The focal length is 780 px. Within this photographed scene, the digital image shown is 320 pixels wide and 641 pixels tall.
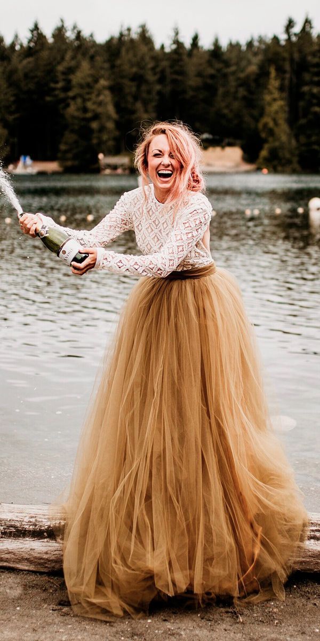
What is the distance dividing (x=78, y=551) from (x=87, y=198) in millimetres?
41964

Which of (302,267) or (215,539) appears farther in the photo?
(302,267)

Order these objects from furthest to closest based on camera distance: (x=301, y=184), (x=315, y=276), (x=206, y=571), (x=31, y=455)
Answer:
(x=301, y=184), (x=315, y=276), (x=31, y=455), (x=206, y=571)

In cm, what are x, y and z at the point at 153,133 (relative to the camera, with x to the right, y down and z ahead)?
(-3, -83, 344)

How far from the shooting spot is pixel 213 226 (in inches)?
1104

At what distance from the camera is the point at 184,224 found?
3299 mm

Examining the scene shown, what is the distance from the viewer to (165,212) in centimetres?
347

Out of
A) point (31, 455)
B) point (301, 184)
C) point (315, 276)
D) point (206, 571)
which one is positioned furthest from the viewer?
point (301, 184)

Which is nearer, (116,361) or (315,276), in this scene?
(116,361)

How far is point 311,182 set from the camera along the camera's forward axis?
68.0 meters

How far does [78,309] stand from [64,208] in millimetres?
24082

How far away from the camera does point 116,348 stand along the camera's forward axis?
3.64 m

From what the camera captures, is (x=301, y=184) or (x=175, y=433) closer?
(x=175, y=433)

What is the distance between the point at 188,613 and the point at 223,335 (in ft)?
3.91

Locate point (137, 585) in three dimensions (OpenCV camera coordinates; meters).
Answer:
(-0.09, 1.10, 3.25)

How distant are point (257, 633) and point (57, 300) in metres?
10.5

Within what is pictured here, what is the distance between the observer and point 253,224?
94.7ft

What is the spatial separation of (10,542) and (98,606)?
21.6 inches

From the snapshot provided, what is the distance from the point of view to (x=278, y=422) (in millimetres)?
4246

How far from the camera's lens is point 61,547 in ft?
11.5

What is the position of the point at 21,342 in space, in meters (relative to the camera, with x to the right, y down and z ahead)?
(-1.76, 0.28, 9.92)

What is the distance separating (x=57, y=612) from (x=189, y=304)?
1411 mm

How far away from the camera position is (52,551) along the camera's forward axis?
11.5 ft
